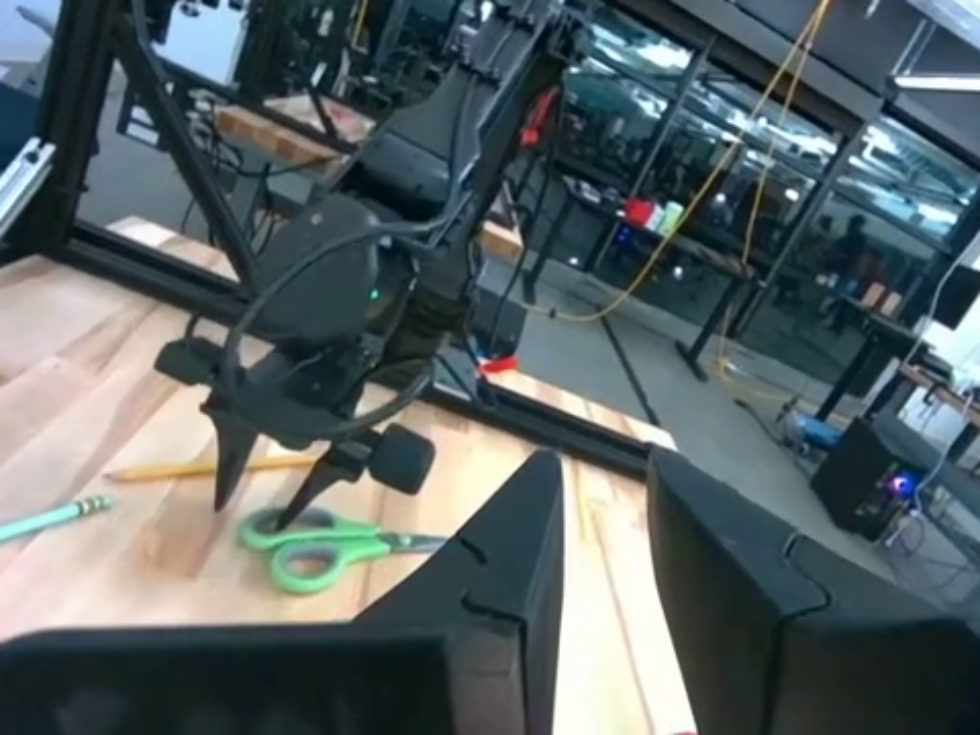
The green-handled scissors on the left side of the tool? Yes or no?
yes
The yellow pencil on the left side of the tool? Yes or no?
yes
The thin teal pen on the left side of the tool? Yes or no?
yes
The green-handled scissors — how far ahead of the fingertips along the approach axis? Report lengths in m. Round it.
0.29
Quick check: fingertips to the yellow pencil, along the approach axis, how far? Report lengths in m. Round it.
0.30
